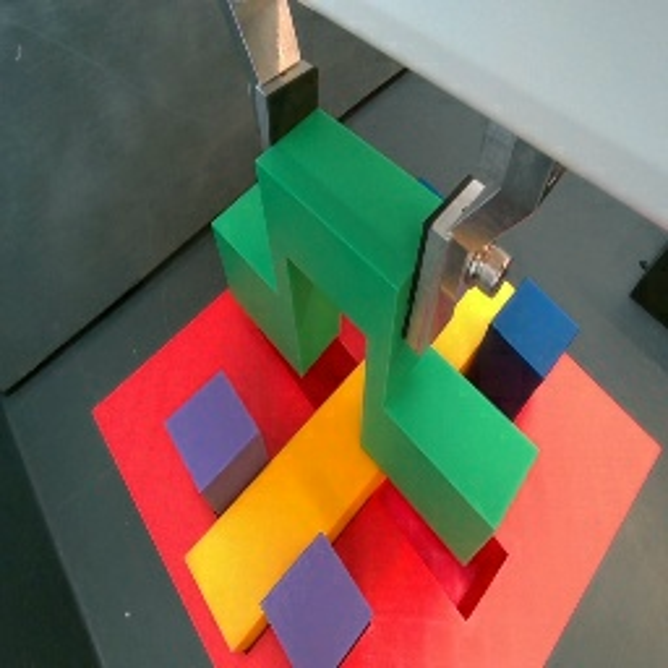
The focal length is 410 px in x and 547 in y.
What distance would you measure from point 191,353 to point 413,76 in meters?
0.338

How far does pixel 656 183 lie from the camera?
2.17 inches

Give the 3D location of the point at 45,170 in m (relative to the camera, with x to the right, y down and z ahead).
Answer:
(-0.202, -0.090, 0.291)

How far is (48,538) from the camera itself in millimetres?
258

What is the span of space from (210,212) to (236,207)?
14.6cm

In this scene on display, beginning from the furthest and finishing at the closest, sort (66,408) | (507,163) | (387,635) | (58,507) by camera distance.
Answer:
(66,408)
(58,507)
(387,635)
(507,163)

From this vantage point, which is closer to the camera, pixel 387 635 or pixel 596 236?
pixel 387 635

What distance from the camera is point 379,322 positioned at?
13.4 cm

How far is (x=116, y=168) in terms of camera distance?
31.3cm

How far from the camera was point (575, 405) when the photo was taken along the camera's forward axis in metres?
0.233

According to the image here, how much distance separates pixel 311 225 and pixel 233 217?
0.301 ft

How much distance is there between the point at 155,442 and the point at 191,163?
191mm

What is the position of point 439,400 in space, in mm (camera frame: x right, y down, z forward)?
(47, 20, 168)

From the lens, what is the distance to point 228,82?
34.6 cm

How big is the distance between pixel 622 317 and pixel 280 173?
1.008ft

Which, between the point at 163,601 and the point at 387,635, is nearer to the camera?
the point at 387,635

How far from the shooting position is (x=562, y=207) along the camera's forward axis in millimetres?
363

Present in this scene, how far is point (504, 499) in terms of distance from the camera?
15.0 centimetres

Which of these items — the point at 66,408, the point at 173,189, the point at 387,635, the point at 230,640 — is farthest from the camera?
the point at 173,189

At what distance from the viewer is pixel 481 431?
0.161 m

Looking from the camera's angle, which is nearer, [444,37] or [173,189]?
[444,37]

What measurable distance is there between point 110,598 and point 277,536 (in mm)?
138

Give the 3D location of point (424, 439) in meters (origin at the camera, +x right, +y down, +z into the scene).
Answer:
(0.038, 0.030, 0.160)
